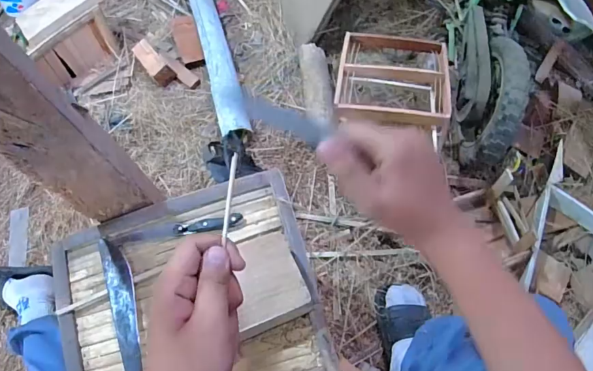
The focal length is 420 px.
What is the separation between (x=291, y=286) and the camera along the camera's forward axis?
529mm

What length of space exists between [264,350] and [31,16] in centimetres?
125.5

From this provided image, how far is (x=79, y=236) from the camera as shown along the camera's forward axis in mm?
632

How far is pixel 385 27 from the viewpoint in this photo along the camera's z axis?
131.1 centimetres

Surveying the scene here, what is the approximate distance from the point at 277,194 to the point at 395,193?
33.8cm

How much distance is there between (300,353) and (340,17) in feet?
3.443

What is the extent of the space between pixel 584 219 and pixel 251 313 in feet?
2.942

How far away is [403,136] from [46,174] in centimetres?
44.0

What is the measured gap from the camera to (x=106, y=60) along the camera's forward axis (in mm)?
1261

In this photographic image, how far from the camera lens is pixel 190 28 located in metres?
1.348

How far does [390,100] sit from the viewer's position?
117.1 cm

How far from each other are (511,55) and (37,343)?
1.231 meters

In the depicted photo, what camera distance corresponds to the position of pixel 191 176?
108.1 centimetres

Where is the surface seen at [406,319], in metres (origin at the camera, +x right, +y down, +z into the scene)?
(0.240, 0.277, 0.842)

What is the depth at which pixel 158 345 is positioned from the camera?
251mm

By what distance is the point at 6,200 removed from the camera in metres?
1.110

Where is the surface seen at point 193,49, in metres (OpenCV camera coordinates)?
(-0.324, -0.459, 1.306)

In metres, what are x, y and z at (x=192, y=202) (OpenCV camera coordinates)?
(-0.164, 0.025, 0.648)
